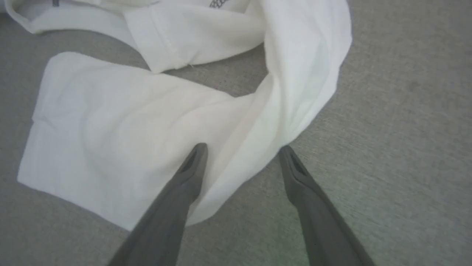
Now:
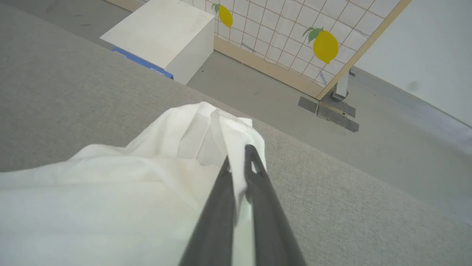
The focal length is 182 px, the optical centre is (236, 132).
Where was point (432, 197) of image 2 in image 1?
out of view
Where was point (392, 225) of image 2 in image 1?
out of view
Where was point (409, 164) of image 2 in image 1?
out of view
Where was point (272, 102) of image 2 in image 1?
out of view
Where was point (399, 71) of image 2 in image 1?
out of view
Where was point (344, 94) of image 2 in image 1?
out of view
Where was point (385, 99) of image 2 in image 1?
out of view
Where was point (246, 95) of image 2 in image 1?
out of view
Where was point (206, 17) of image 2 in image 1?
out of view
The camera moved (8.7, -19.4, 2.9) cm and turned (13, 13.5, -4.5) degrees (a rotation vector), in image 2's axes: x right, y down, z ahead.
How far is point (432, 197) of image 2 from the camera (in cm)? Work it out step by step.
Same point in image 1: out of view, so can't triangulate
Depth by eye ~ 63.1 cm
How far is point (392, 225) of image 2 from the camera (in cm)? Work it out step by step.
Same point in image 1: out of view, so can't triangulate
Depth by eye ~ 18.7 cm
